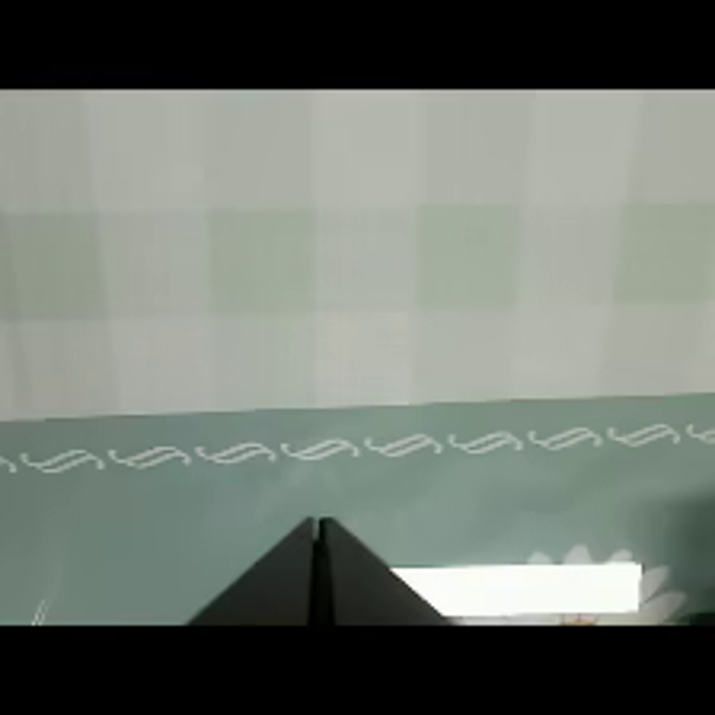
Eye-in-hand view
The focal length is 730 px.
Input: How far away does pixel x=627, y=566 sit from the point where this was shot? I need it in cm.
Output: 37.2 cm
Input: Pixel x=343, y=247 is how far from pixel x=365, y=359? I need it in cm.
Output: 5.0 cm
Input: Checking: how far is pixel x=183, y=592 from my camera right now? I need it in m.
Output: 0.348 m
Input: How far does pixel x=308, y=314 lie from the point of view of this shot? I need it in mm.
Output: 305 mm
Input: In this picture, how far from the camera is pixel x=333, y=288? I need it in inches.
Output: 11.9 in
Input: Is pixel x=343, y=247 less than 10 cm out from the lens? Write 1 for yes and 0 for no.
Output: 0
